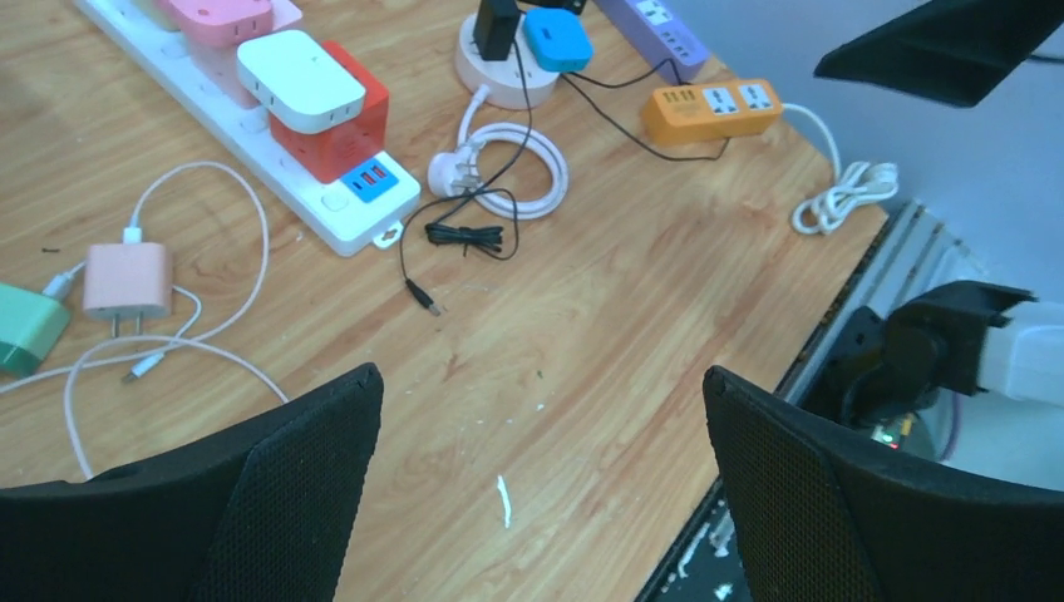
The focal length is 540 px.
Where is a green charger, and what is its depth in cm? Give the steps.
Location: (25, 330)
Edge pixels: (35, 292), (35, 371)
Apparent size = 371 - 292 = 79 px
True size: about 4.6 cm
Depth = focal length * true size / apparent size = 540 * 4.6 / 79 = 31.4 cm
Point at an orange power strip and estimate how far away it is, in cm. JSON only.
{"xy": [712, 110], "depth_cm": 55.5}
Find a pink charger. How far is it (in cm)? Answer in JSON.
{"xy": [126, 279], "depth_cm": 32.6}
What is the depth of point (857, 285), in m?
0.568
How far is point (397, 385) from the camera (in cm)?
37.9
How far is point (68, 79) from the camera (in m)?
0.394
